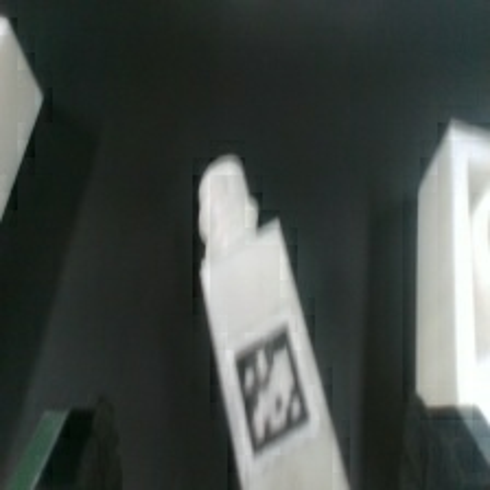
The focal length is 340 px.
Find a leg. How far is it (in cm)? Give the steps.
Location: (252, 307)
Edges: (211, 340), (303, 318)
Size in pixels = sqrt((303 - 211)**2 + (340 - 318)**2) = 95 px
Actual size ~ 3.1 cm
Depth = focal length * actual size / size in pixels = 340 * 3.1 / 95 = 11.1 cm
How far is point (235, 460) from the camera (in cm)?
13.3
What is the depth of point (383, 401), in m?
0.14
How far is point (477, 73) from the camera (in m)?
0.18
